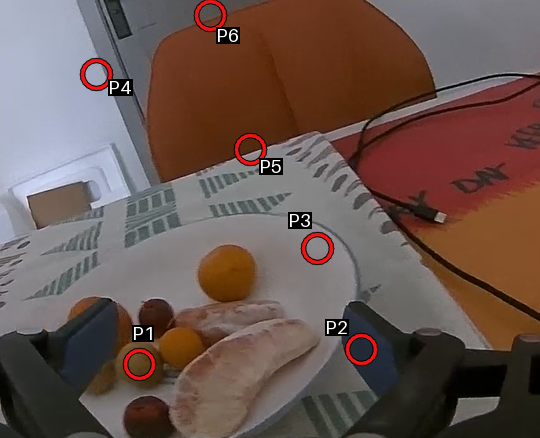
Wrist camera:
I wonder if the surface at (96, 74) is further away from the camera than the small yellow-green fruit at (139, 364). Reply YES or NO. YES
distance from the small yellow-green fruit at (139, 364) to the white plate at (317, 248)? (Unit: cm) I get 12.2 centimetres.
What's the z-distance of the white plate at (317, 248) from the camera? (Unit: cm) 28.3 centimetres from the camera.
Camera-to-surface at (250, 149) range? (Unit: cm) The depth is 76.6 centimetres.
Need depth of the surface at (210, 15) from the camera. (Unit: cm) About 157.3 centimetres from the camera.
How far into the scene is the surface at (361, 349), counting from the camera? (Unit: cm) 11.7 centimetres from the camera.
